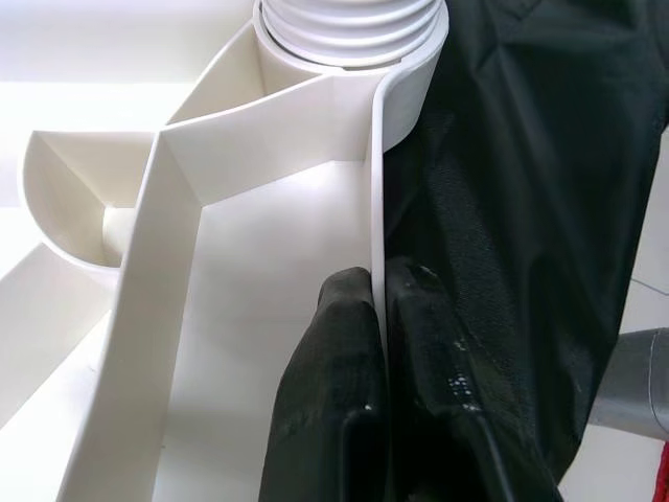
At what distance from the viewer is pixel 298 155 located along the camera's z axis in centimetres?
15.3

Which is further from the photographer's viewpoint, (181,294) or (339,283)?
(181,294)

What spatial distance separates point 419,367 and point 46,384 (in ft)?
0.455

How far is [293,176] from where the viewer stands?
16.1cm

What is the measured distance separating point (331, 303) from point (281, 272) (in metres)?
0.074

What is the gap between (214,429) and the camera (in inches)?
4.74

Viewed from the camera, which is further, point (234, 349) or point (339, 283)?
point (234, 349)

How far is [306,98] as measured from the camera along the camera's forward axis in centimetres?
13.2

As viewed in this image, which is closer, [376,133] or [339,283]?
[339,283]

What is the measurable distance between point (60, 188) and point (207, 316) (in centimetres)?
7.1

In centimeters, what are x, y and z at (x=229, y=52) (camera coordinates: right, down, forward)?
(-4.2, -7.8, 16.2)

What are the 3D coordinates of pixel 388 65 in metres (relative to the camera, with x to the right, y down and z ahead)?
(0.015, -0.055, 0.122)

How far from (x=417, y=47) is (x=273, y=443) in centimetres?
10.9

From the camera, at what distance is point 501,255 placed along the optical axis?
136mm

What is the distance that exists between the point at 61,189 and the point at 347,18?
114 millimetres

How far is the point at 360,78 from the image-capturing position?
126mm

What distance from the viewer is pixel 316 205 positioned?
15.4cm

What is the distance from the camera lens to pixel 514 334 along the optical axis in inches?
4.95

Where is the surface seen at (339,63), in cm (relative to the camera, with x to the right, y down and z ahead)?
(0.1, -5.6, 12.3)

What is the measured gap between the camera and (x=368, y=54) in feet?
0.390

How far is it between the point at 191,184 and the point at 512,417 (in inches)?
5.10
